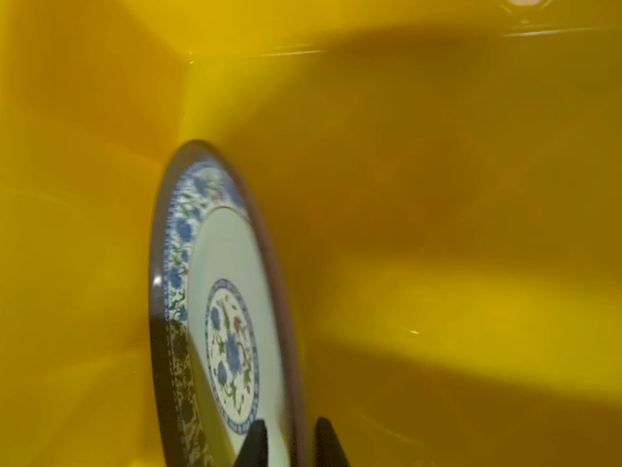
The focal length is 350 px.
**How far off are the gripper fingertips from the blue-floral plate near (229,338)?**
4.8 centimetres

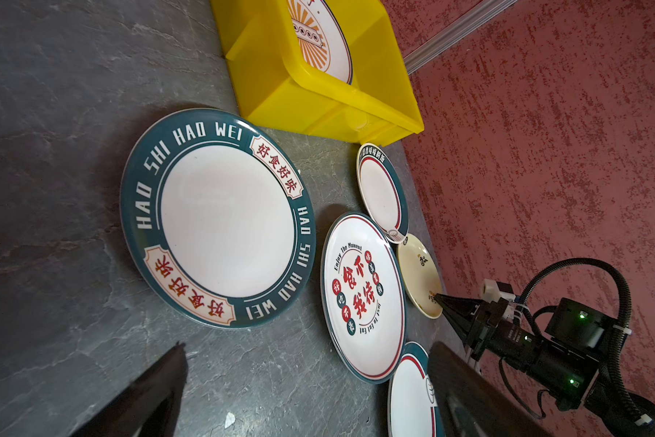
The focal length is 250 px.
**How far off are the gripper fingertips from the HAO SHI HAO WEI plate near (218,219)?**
15.0 centimetres

